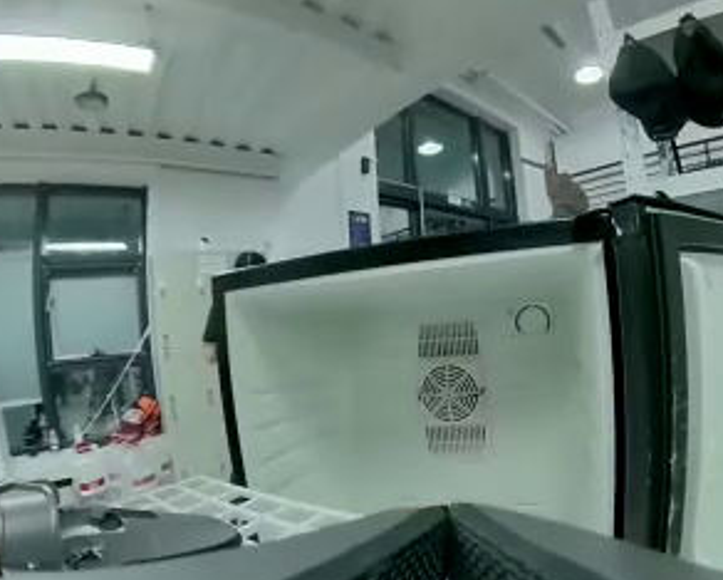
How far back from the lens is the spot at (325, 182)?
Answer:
14.5 ft
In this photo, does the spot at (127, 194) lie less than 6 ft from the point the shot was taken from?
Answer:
no
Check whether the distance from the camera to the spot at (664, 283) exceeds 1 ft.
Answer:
no
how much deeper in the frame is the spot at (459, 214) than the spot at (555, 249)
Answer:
17.3 ft
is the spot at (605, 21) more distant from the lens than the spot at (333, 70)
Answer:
no
